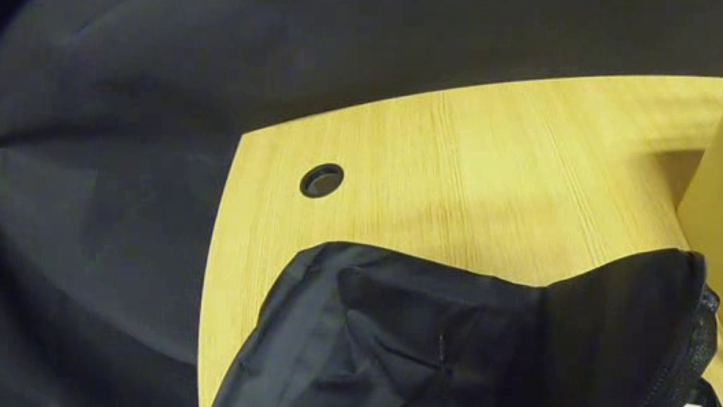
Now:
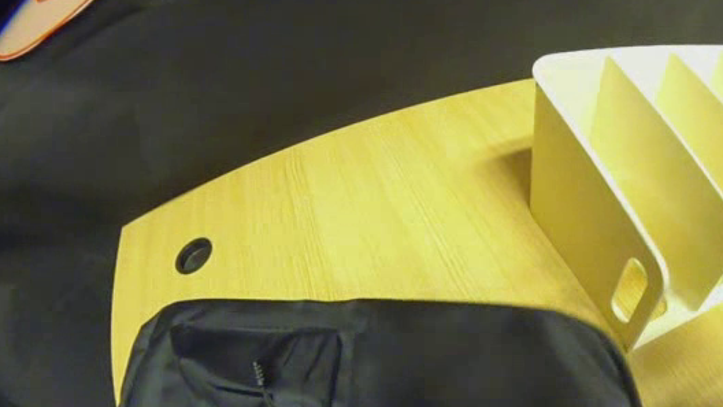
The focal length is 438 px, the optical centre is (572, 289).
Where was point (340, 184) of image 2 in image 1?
[489, 143]
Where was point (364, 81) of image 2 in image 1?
[535, 45]
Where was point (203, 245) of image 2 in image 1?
[333, 172]
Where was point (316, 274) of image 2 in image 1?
[452, 233]
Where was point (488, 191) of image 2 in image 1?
[638, 185]
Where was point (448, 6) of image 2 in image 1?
out of view
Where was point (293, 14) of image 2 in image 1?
out of view
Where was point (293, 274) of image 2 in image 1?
[426, 227]
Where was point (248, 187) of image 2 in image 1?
[386, 124]
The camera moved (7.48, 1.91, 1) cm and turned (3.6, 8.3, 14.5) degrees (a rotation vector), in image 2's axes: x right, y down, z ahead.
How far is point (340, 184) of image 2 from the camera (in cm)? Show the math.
In image 1: (489, 143)
Lens distortion: too large to triangulate
Depth by eye ≈ 48.5 cm
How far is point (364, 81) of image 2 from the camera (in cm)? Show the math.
In image 1: (535, 45)
Lens distortion: too large to triangulate
Depth by eye ≈ 48.2 cm
